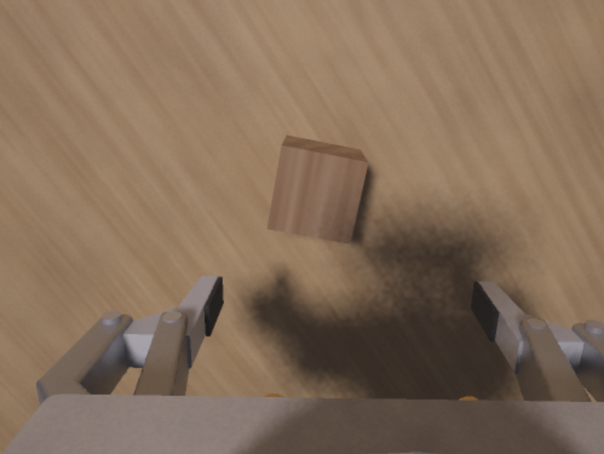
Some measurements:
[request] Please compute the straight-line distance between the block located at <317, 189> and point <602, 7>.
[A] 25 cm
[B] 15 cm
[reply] B
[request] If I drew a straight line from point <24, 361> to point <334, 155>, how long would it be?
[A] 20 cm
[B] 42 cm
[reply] A
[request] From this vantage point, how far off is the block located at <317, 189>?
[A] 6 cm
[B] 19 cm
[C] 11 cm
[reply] B
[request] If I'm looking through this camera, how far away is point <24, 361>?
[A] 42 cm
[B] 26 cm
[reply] B
